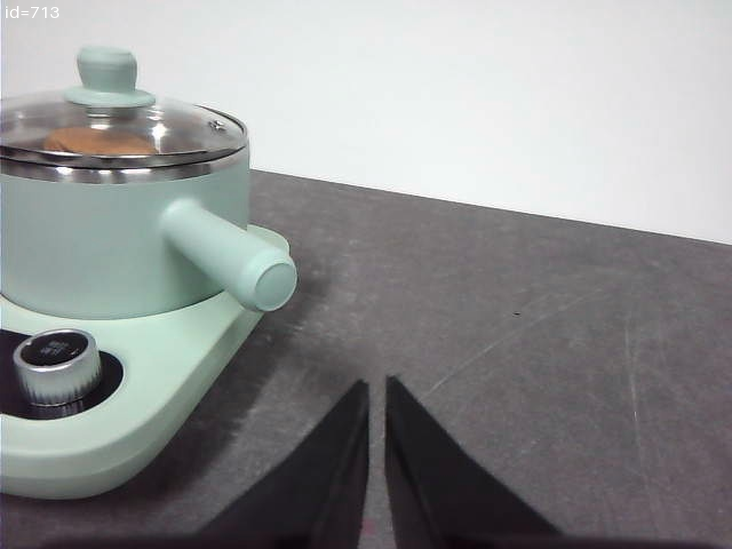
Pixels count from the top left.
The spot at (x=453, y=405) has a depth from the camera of 34 centimetres.
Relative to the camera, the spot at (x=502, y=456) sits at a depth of 30 centimetres.
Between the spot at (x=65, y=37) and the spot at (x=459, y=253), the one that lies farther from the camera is the spot at (x=65, y=37).
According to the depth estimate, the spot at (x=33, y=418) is 22 centimetres from the camera.
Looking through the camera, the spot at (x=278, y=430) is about 30 centimetres away.
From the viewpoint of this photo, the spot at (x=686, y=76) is 61 centimetres away.
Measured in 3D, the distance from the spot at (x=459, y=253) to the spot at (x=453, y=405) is 25 centimetres.
